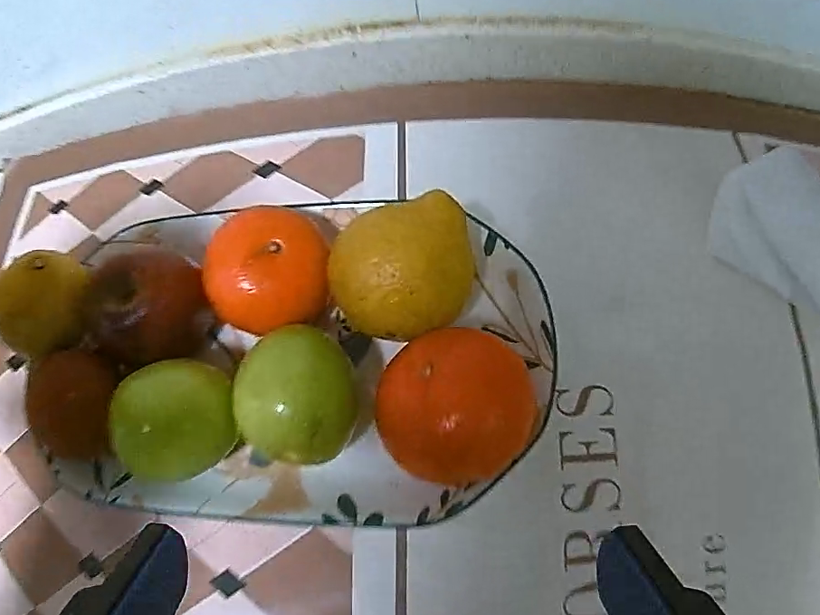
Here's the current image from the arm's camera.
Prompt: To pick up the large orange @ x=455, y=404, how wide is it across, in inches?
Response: 2.5

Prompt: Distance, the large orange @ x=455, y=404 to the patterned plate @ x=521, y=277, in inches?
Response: 3.3

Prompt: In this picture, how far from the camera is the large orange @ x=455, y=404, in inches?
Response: 8.0

